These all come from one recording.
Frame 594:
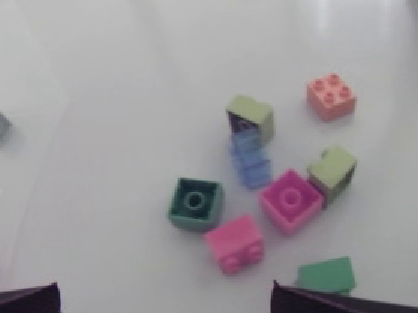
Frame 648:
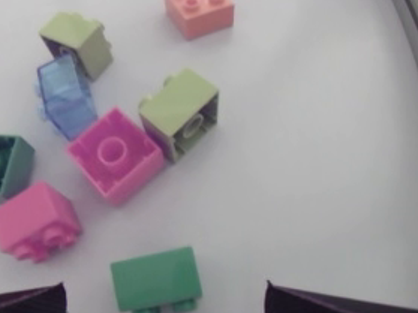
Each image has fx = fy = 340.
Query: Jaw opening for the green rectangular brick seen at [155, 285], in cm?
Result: 2.1
